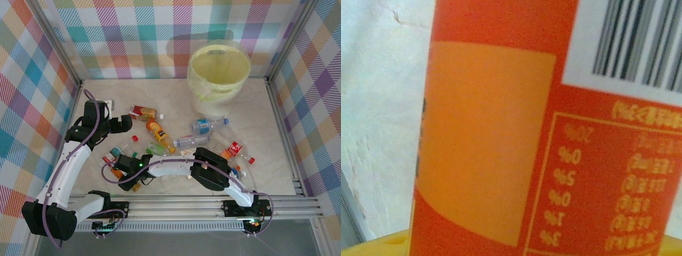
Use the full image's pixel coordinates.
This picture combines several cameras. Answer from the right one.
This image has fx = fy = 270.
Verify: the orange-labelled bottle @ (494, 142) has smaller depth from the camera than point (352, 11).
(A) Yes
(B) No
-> (A)
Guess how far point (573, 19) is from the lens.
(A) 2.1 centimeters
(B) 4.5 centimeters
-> (B)
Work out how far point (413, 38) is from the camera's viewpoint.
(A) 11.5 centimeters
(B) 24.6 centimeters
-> (A)
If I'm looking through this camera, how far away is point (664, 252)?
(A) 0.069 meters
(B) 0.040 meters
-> (A)
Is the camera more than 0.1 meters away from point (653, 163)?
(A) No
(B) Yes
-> (A)
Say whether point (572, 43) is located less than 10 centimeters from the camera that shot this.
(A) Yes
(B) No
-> (A)
